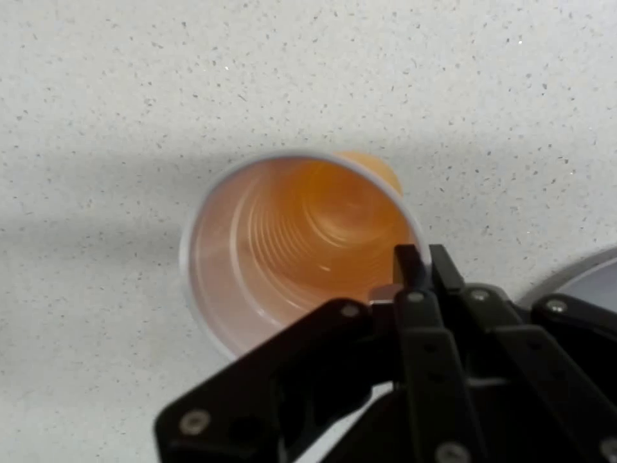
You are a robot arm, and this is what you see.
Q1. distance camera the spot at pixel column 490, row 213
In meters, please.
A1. 0.32 meters.

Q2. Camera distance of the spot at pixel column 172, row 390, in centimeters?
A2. 40 centimeters.

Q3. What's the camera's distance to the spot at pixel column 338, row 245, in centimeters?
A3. 24 centimeters.

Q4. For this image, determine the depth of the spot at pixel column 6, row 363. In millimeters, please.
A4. 412 millimeters.

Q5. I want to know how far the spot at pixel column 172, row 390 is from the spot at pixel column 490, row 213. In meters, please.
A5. 0.29 meters.

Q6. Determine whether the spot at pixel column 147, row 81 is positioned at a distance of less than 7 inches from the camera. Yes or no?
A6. No.

